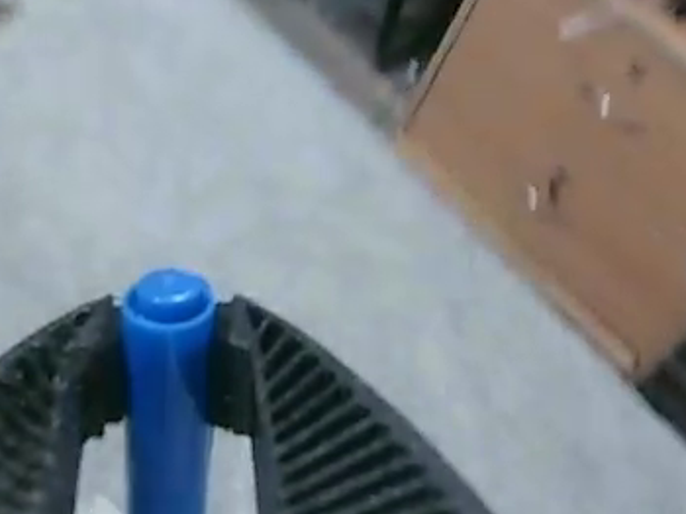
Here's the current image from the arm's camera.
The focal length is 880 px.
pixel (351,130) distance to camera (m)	0.623
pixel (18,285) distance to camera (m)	0.455
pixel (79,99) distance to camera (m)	0.550
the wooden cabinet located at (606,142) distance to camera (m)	1.315
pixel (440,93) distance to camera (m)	1.481
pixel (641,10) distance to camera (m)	1.216
